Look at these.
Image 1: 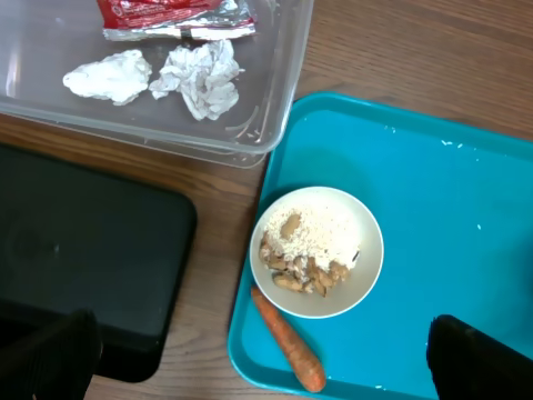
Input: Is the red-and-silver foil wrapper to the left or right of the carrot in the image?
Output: left
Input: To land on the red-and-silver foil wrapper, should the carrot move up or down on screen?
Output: up
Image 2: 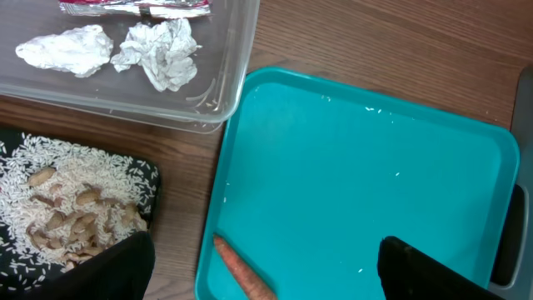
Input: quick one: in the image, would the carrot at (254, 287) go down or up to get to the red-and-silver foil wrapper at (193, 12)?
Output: up
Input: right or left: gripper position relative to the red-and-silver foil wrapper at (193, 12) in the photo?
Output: right
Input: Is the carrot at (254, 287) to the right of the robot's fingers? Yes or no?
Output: No.
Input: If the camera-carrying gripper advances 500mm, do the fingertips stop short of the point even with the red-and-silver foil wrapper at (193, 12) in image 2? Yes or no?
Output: No.
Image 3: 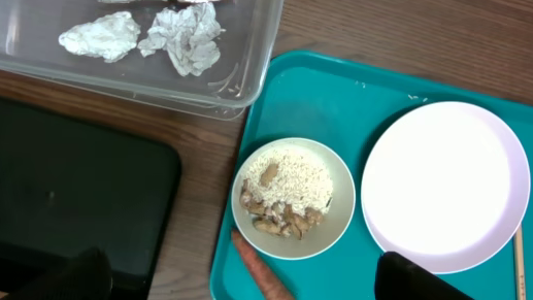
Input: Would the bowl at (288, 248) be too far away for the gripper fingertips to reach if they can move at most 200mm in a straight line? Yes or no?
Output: Yes.
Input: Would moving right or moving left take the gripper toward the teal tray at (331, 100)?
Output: right
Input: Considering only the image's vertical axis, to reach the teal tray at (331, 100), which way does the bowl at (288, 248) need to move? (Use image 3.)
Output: up
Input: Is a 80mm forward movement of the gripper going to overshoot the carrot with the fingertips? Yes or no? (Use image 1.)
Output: No.
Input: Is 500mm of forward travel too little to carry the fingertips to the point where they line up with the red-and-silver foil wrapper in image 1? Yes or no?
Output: No.
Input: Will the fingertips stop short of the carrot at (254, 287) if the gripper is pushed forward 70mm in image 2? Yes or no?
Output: Yes.
